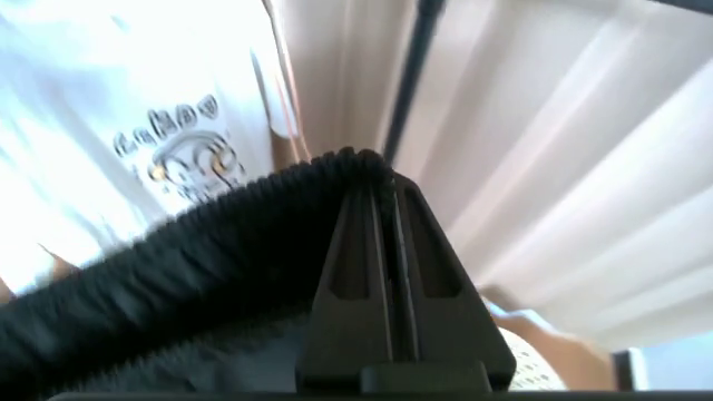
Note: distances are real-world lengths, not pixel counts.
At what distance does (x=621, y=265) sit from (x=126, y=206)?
3.709 ft

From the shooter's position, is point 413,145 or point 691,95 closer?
point 691,95

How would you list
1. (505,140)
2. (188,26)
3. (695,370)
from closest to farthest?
(188,26) → (505,140) → (695,370)

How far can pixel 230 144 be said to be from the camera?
2.216ft

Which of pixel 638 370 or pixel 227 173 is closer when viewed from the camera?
pixel 227 173

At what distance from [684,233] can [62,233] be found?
1150 millimetres

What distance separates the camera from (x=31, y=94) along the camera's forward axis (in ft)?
1.341

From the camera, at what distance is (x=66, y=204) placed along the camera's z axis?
49.8 cm

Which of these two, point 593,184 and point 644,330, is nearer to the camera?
point 593,184

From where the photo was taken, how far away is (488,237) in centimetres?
101.3

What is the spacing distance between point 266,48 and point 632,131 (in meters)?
0.625

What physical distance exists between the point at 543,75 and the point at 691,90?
0.659 feet

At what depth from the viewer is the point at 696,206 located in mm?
699

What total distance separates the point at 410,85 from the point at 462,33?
0.871ft

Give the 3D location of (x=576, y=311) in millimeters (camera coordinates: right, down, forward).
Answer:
(751, 374, 1207)

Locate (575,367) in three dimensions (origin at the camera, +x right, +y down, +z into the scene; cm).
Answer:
(79.1, 59.5, 127.6)

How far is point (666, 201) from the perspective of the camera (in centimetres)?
70.6

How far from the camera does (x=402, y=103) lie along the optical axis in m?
0.388

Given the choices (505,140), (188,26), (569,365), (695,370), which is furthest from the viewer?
(569,365)

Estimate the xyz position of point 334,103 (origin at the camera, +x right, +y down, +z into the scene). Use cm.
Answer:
(-3.8, -19.6, 73.5)

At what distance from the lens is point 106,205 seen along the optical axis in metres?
0.559

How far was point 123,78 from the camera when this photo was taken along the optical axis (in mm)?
477

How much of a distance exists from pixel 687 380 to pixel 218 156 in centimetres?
138.0
